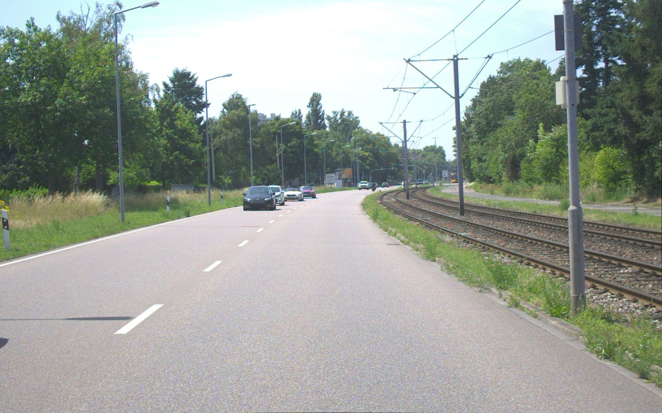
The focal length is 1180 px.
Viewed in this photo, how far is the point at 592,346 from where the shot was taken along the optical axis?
11.1 meters

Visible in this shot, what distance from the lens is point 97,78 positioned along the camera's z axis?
64.5 metres

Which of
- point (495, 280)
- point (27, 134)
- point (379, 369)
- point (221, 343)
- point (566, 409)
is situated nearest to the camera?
point (566, 409)

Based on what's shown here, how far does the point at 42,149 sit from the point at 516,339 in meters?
59.1

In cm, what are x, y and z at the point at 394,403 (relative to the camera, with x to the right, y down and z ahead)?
(46, 139, 823)

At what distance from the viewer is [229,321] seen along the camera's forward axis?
1300 centimetres

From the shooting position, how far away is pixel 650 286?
56.8 feet

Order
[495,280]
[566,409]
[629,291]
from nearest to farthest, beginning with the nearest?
1. [566,409]
2. [629,291]
3. [495,280]

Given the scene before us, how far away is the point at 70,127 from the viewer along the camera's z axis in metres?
67.1

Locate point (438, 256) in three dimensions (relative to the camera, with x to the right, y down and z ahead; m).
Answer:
(2.27, 1.13, 24.42)

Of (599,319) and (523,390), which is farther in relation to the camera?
(599,319)

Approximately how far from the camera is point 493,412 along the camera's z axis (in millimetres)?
7957

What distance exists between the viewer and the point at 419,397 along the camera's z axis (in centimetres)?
849

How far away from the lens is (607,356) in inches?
402

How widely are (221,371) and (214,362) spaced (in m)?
0.37

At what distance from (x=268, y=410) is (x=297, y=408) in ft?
0.65

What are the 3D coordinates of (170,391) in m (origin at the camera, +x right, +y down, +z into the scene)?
(-1.16, 1.38, 8.67)

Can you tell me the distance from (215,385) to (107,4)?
6935 centimetres

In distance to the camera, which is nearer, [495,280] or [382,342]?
[382,342]

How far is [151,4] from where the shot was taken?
4565cm

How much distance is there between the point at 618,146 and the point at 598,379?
6639cm

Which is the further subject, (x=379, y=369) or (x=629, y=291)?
(x=629, y=291)

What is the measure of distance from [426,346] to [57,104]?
56291mm
